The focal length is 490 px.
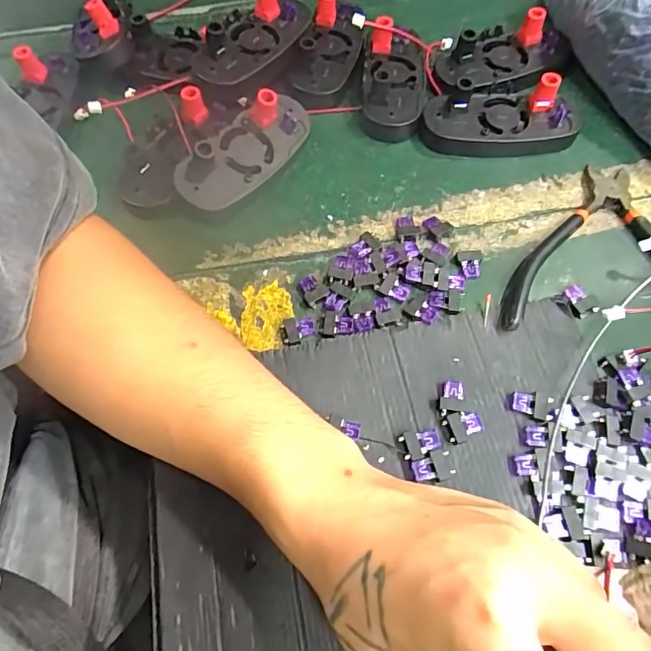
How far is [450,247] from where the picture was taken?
327 millimetres

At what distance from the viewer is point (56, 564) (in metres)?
0.29

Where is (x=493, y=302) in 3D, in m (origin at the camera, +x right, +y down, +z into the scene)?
(0.105, -0.015, 0.304)

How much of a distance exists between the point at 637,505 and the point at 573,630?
0.424ft

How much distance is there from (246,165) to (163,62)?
0.13 m

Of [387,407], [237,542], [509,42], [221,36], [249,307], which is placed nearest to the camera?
[237,542]

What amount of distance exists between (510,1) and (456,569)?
1.582 feet

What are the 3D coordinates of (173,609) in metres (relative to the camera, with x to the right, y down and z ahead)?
(-0.074, 0.139, 0.240)

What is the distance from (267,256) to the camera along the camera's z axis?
332 millimetres

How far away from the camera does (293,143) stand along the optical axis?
1.162 feet

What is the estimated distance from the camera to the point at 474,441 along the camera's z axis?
0.27 meters

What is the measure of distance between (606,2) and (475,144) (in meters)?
0.13

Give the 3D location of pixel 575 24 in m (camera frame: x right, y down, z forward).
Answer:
(0.188, -0.226, 0.366)

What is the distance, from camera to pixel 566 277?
31.7 cm

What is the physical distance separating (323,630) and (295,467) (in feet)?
0.30

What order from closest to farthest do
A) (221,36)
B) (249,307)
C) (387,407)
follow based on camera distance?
(387,407)
(249,307)
(221,36)

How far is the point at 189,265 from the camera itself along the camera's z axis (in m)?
0.33

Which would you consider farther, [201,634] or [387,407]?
[387,407]

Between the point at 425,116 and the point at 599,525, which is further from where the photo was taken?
the point at 425,116

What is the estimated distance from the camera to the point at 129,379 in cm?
22.2

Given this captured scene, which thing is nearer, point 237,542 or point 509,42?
point 237,542

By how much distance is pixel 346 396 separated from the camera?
0.28 m

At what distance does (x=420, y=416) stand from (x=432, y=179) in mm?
178
